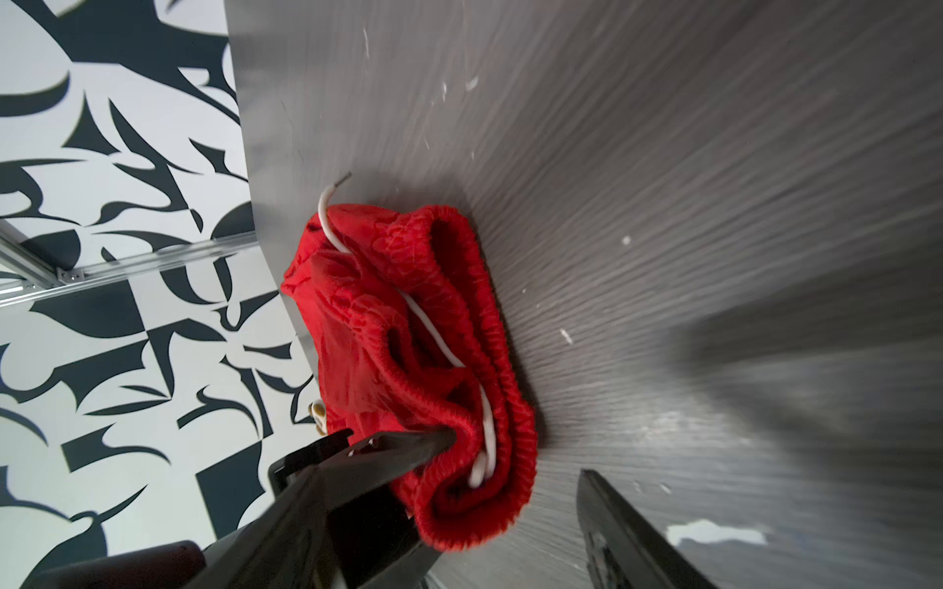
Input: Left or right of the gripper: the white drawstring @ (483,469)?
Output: right
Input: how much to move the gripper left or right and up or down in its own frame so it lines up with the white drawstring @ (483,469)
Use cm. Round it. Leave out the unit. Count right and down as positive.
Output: 2, 5
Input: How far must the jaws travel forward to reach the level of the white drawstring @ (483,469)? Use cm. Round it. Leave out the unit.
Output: 4
